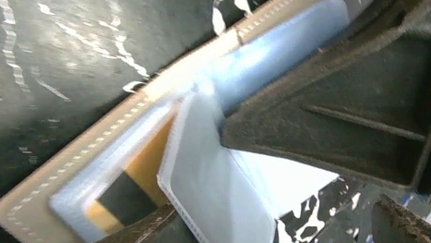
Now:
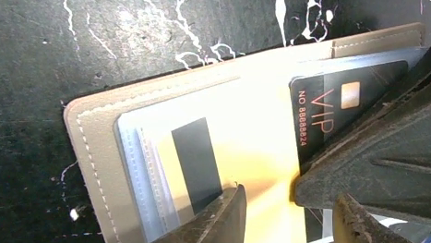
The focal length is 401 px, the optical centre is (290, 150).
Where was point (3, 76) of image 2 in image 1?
out of view
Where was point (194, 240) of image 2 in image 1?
on the gripper
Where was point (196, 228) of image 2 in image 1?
on the gripper
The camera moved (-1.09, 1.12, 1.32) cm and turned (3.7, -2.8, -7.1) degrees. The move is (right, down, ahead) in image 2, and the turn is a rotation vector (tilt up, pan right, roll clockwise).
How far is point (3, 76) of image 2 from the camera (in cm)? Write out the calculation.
Same point in image 1: out of view, so can't triangulate
Depth ≈ 9.8 cm
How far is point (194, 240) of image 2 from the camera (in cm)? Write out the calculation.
Same point in image 1: it moves with the camera, so can't triangulate
Depth ≈ 9.5 cm
